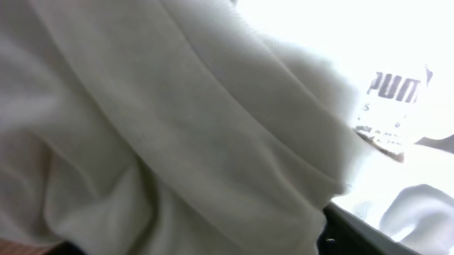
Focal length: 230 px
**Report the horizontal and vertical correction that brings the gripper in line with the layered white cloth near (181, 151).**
Slide 0.7in to the left and 1.0in up.

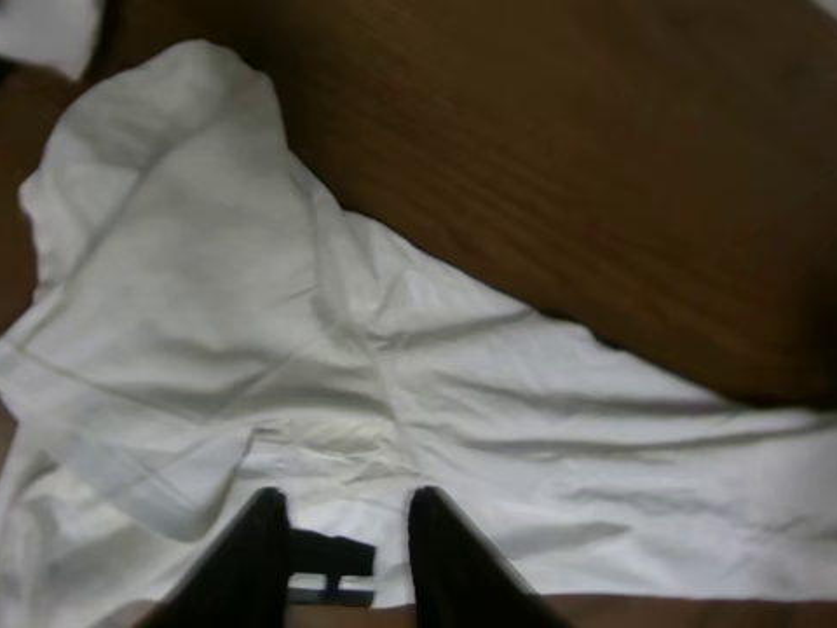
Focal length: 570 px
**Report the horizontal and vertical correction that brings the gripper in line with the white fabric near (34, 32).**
Slide 5.2in to the left and 3.0in up.

